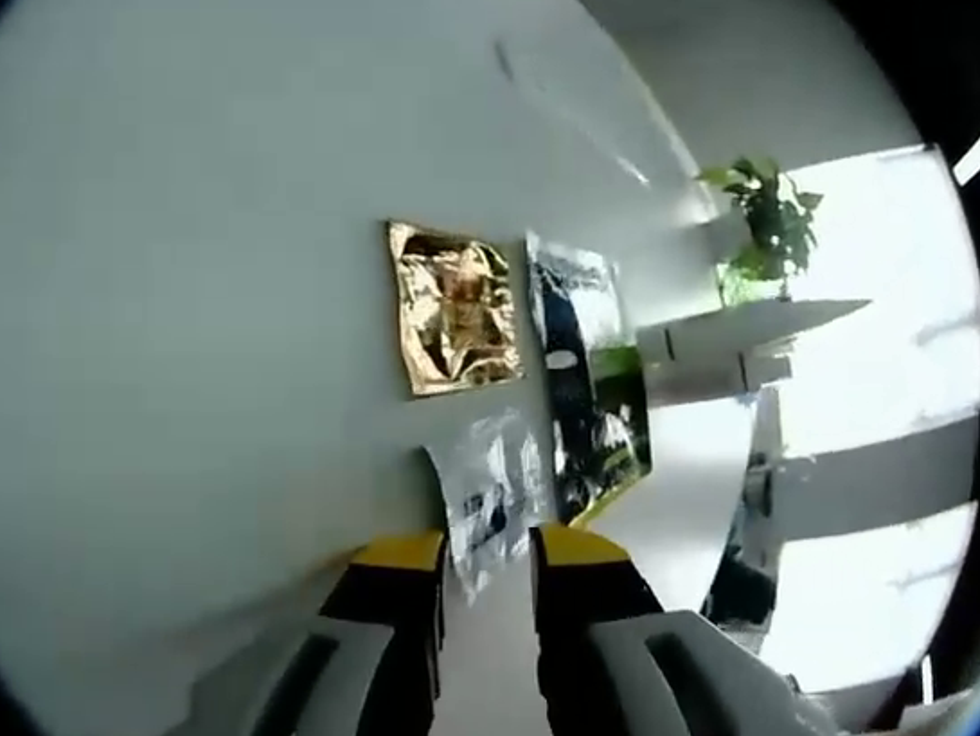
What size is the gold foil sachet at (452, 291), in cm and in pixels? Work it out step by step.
True size ≈ 6.0 cm
Endpoints: (445, 235), (464, 387)
Size in the image = sqrt((464 - 445)^2 + (387 - 235)^2) = 153 px
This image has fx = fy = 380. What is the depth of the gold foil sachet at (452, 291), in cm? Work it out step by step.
Depth = focal length * true size / size in the image = 380 * 6.0 / 153 = 14.9 cm
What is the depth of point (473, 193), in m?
0.165
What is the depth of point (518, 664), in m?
0.136
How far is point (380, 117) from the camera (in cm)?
13.0
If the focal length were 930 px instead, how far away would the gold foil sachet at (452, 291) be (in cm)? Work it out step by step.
Depth = focal length * true size / size in the image = 930 * 6.0 / 153 = 36.5 cm
